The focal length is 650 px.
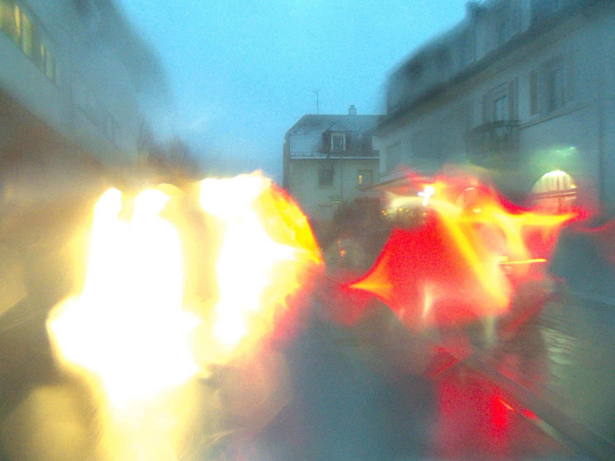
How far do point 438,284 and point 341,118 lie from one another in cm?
4498

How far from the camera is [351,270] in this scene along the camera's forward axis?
756 inches

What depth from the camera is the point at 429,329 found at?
9.87 m

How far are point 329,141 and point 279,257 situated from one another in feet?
70.1

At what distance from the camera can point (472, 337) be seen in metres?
8.91

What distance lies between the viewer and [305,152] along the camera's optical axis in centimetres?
5086

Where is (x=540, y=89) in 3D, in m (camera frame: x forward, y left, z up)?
(21.27, -7.60, 4.38)

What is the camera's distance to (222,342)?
8.69 metres

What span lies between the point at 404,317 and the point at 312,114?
4423 cm

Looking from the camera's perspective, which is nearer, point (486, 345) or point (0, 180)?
point (486, 345)

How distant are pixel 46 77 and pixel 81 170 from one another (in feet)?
32.3

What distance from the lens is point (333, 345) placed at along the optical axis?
333 inches

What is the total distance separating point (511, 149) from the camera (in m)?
22.8

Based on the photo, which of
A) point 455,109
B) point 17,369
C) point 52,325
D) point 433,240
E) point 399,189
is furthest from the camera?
point 399,189

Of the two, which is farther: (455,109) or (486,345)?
(455,109)

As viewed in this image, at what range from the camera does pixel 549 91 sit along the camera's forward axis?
21.2 metres

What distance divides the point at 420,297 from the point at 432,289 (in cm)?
45

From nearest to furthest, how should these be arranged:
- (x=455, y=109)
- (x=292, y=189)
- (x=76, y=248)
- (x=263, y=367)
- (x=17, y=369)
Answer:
(x=263, y=367), (x=17, y=369), (x=76, y=248), (x=455, y=109), (x=292, y=189)

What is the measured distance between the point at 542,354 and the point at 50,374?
58.8ft

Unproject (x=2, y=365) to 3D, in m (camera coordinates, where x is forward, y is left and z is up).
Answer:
(18.98, 8.79, -3.72)

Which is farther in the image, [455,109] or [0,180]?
[455,109]

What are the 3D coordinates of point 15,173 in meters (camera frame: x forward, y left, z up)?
(19.25, 8.55, 1.58)

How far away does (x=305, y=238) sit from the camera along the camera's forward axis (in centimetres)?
3108
